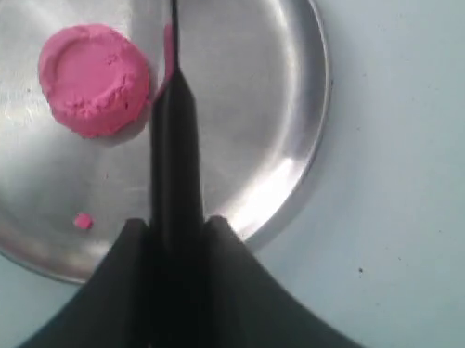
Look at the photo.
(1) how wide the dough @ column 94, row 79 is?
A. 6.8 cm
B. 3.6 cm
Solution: A
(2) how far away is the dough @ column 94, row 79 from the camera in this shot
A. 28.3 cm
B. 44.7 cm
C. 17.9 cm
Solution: A
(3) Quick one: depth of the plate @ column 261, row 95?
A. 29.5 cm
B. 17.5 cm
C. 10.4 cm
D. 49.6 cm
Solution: A
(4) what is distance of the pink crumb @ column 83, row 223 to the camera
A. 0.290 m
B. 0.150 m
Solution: A
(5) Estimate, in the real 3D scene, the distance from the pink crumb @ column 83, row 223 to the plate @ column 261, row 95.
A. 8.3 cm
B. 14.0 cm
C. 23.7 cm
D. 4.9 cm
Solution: B
